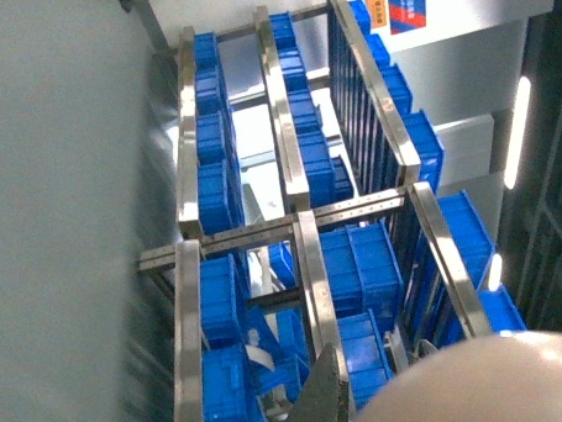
- the surface at x=488, y=388 → the surface at x=336, y=418 length (centimeters): 3
- the surface at x=535, y=411 → the surface at x=319, y=311 length (centimeters): 188
- the surface at x=313, y=289 → the surface at x=418, y=386 length (centimeters): 194
- depth at the surface at x=319, y=311 (centimeters): 190
- range to the surface at x=498, y=367 (centimeters): 7
- depth reading for the surface at x=313, y=289 (centimeters): 199
- estimated depth of the surface at x=336, y=418 (centimeters): 9
- camera depth of the surface at x=535, y=411 (centimeters): 7
